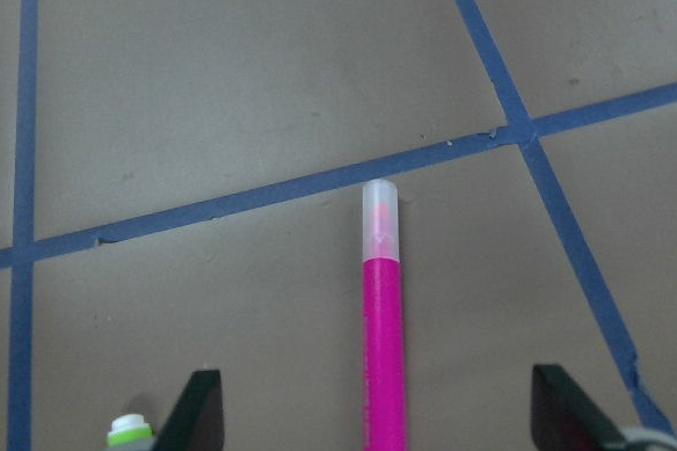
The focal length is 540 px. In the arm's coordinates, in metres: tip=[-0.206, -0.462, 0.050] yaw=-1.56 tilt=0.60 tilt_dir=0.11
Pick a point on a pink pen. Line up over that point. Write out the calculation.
Pink pen: pixel (381, 270)
Spot straight below the gripper: (375, 401)
Error right in the image ≈ 0.006 m
Error up in the image ≈ 0.049 m
Image right, in the arm's axes = (cos(yaw), sin(yaw)) = (cos(-1.56), sin(-1.56)) = (0.011, -1.000)
Image up, in the arm's axes = (-sin(yaw), cos(yaw)) = (1.000, 0.011)
Move = error right × image right + error up × image up = 0.006 × (0.011, -1.000) + 0.049 × (1.000, 0.011) = (0.049, -0.005) m
Goal = tip + move = (-0.206, -0.462) + (0.049, -0.005) = (-0.157, -0.467) m
Distance to move = √(0.049² + (-0.005)²) = 0.049 m
Lined up before the move (within 0.02 m)? 0.049 ≥ 0.02, so no
